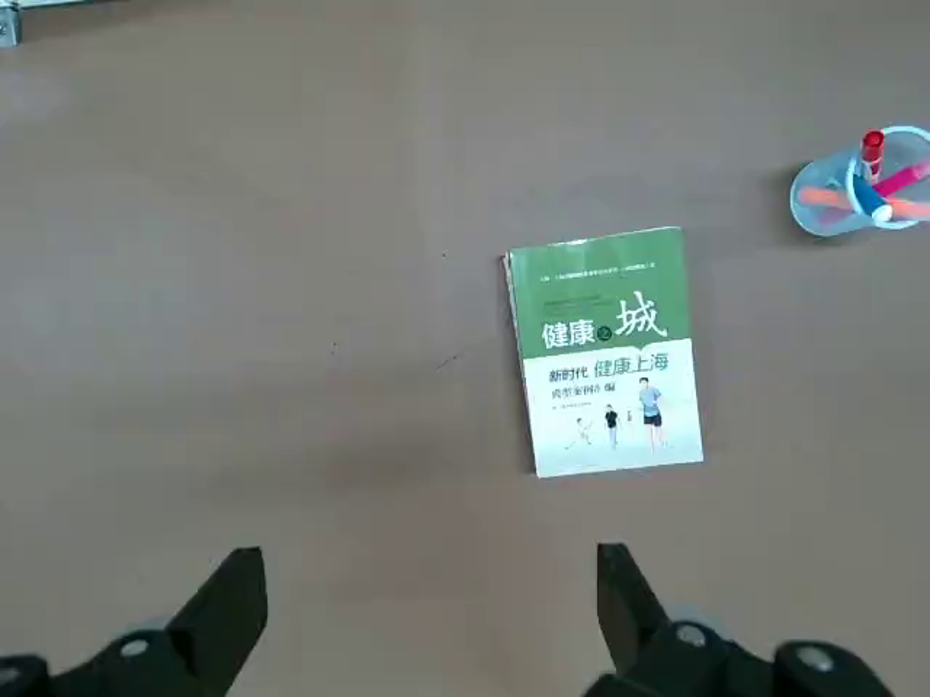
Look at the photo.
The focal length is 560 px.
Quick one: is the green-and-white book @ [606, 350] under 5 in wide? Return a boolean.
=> false
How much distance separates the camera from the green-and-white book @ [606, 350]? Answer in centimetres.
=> I'd estimate 57.5 cm.
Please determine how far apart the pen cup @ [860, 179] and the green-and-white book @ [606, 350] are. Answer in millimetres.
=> Somewhere around 284 mm.
